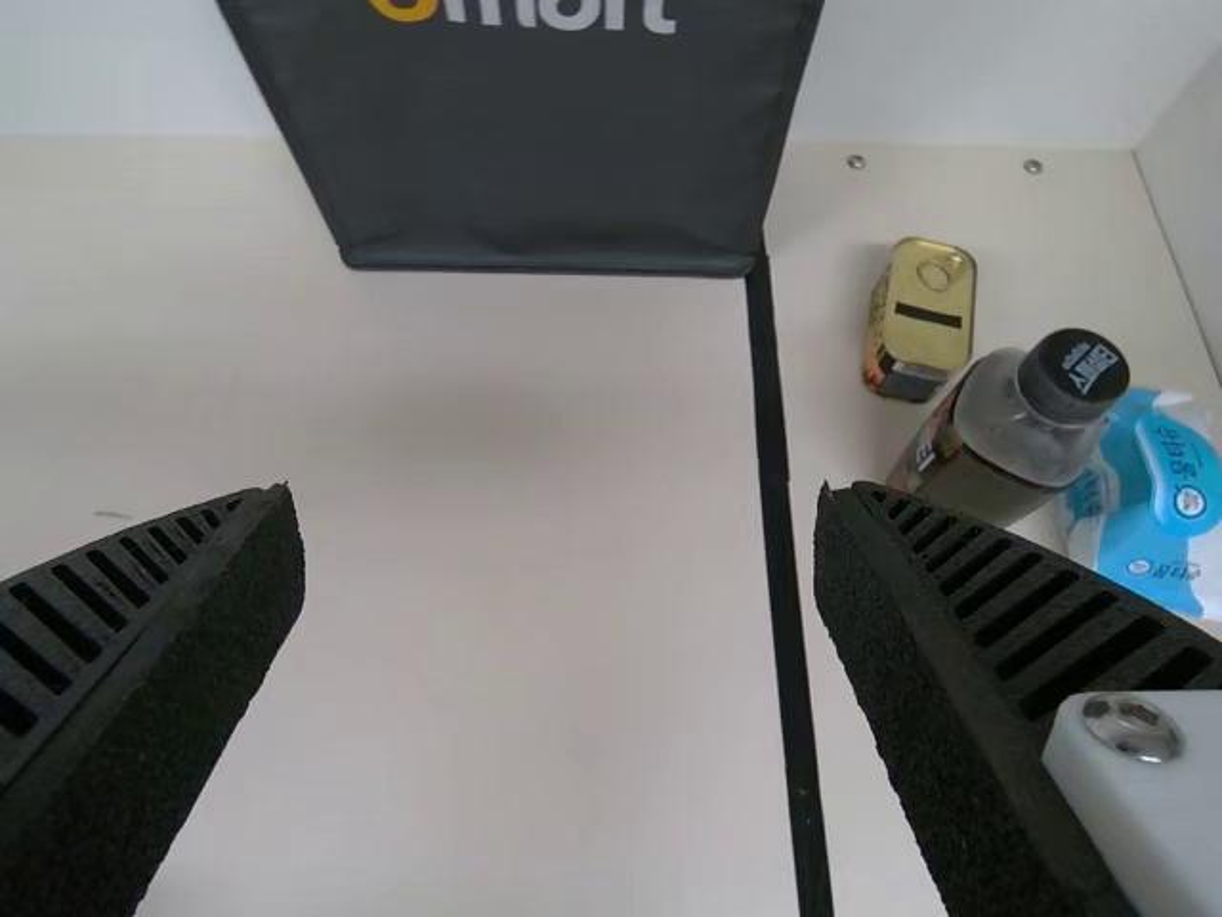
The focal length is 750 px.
longest side of the golden can: 11cm
width of the golden can: 6cm
spatial distance the blue-white packet at pixel (1142, 507) to the black strip at pixel (812, 870): 27cm
distance camera to the black strip at pixel (812, 870): 38cm
